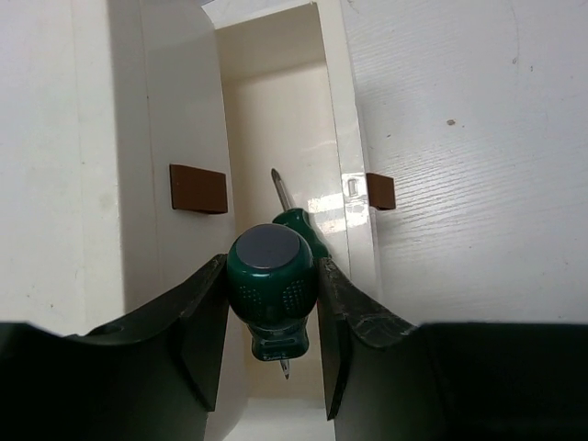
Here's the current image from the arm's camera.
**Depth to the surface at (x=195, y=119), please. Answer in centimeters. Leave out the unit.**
18.6

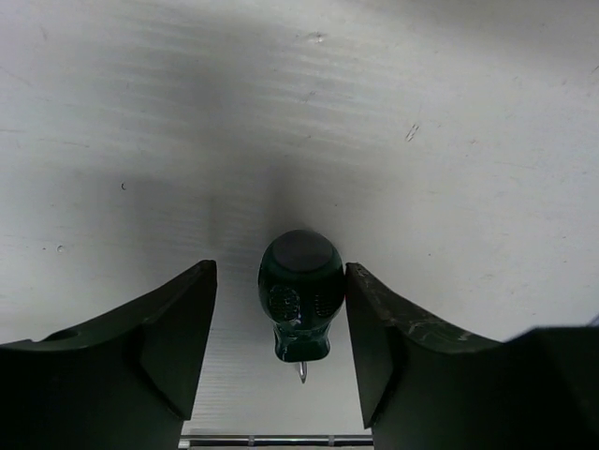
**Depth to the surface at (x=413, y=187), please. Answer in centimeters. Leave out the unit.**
14.9

